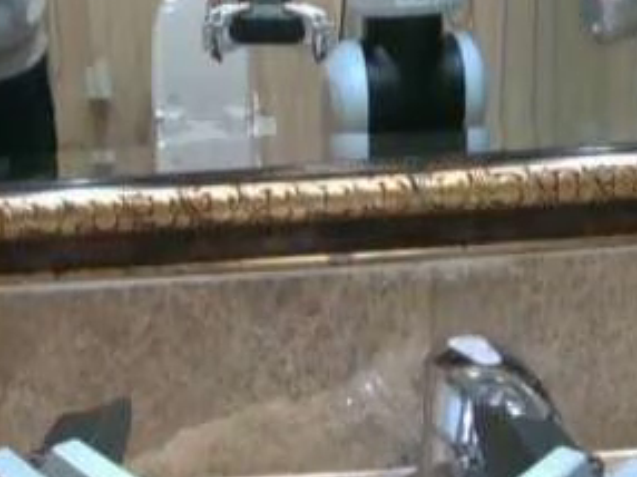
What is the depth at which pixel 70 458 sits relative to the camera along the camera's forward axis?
130 millimetres

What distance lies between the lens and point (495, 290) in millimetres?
461

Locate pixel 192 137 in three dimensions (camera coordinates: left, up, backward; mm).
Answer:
(393, 238, -2186)

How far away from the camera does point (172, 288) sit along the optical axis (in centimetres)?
44.9

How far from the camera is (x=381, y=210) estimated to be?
1.448ft

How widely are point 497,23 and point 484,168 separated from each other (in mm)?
2207

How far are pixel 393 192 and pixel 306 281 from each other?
69 millimetres

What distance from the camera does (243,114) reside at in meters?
2.200

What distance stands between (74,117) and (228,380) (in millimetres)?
2161

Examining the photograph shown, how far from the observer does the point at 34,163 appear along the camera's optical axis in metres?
1.253

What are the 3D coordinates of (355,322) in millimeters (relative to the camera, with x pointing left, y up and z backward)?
(-22, -39, -461)

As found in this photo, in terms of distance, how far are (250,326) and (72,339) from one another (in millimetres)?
114

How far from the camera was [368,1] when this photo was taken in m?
0.963

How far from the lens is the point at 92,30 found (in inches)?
96.53

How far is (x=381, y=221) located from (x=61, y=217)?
196 millimetres

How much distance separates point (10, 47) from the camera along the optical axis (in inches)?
52.08

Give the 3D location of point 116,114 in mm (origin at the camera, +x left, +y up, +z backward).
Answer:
(724, 334, -2503)

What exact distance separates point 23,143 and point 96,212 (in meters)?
1.064
